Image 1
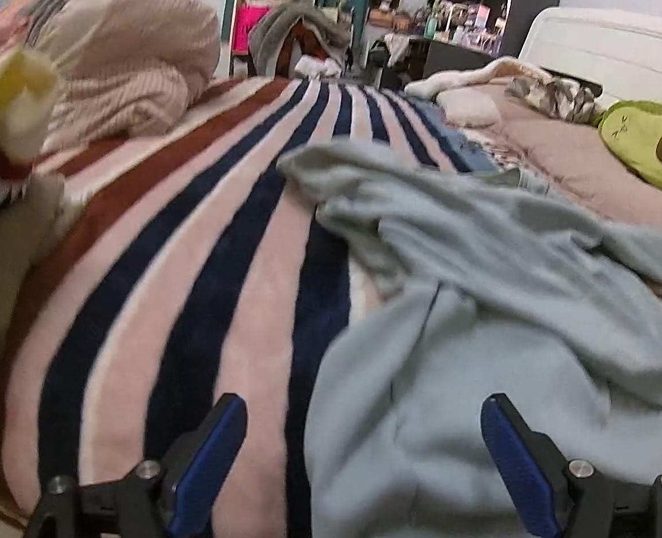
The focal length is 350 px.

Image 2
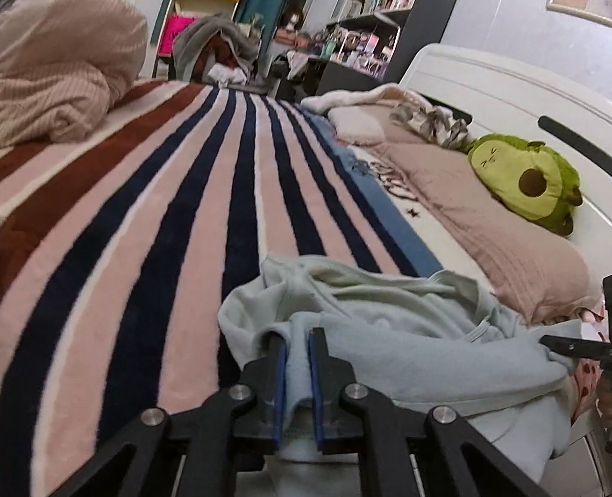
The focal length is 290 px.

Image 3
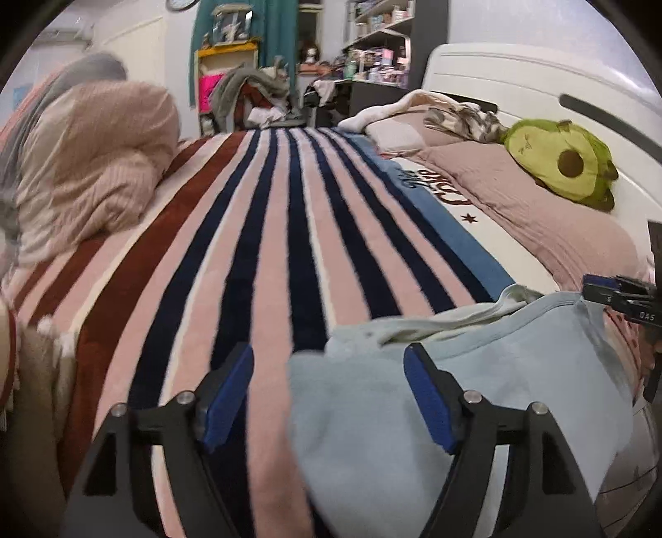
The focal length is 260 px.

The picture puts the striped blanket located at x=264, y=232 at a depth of 34 cm.
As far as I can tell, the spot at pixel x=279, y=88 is 153 cm from the camera.
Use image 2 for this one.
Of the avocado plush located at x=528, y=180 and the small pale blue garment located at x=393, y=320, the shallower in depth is the small pale blue garment.
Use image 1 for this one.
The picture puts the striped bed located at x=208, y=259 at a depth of 24 cm.
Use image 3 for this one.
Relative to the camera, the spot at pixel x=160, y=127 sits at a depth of 42 cm.
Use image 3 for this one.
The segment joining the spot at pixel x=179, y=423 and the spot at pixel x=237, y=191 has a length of 48 cm.
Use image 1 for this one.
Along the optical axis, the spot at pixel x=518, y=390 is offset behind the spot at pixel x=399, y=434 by 2 cm.
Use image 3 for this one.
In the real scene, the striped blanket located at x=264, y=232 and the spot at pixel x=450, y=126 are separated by 73 cm, point to point.
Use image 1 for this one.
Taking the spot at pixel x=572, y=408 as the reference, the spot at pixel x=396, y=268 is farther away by 6 cm.
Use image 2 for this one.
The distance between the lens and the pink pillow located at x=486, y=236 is 43 cm.
